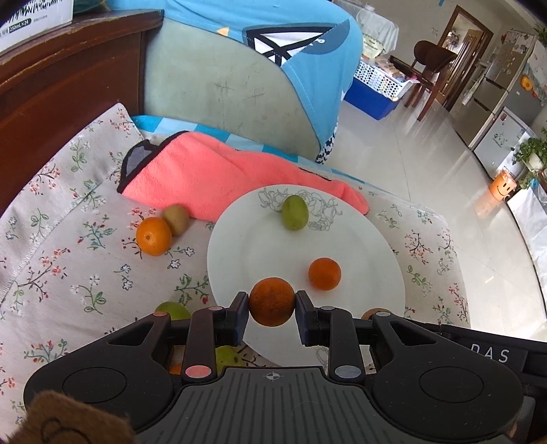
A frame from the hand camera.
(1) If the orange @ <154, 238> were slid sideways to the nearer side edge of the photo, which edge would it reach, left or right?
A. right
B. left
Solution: B
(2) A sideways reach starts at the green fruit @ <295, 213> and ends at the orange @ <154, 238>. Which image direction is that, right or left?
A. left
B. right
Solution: A
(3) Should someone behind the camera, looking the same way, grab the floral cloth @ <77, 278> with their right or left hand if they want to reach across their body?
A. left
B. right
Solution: B
